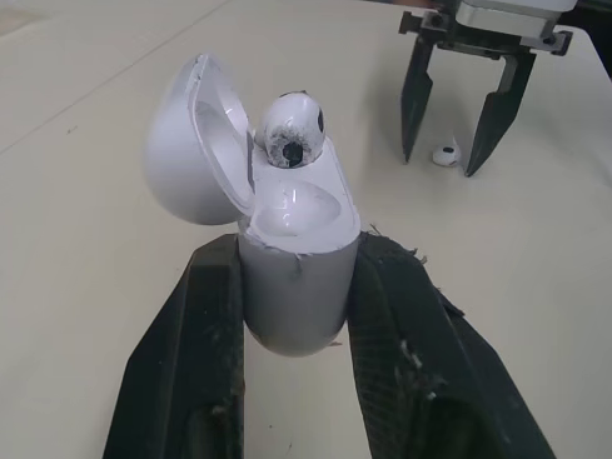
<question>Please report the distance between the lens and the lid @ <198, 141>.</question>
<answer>7.5 cm or so.</answer>
